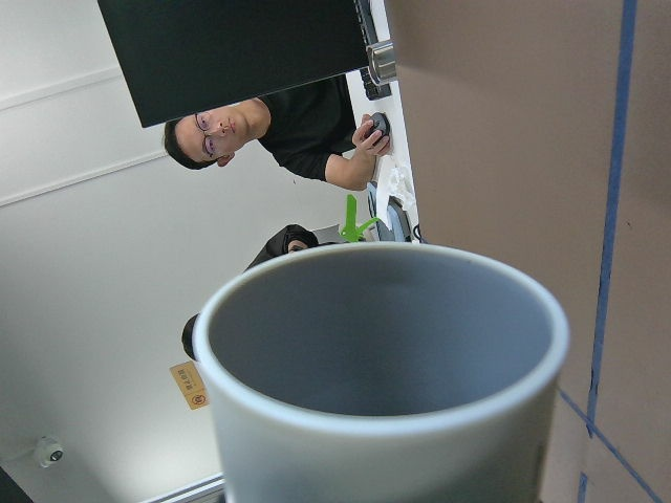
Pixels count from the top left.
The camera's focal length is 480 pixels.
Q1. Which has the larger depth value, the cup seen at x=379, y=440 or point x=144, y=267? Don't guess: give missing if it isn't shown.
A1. Point x=144, y=267

